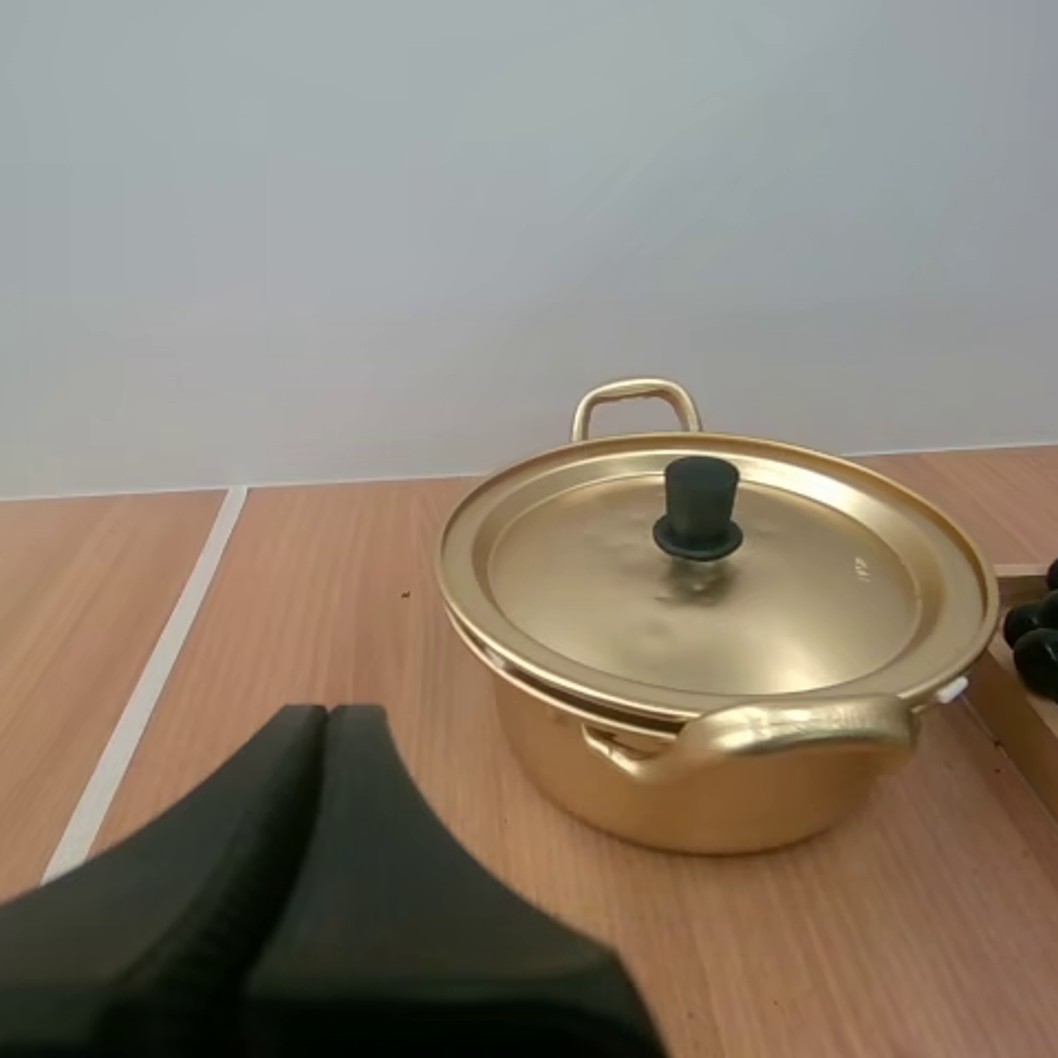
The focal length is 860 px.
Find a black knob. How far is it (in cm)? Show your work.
Pixel: (699, 530)
Endpoints: (698, 457), (698, 560)
Apparent span = 560 - 457 = 103 px
Actual span ≈ 3.3 cm
Distance from the camera = focal length · actual span / apparent span = 860 · 3.3 / 103 = 27.6 cm
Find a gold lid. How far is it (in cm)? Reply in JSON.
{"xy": [851, 589], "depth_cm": 25.6}
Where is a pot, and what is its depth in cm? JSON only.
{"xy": [719, 622], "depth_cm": 24.5}
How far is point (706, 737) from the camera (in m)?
0.19
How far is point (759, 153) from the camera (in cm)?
40.2
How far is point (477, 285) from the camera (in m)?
0.44
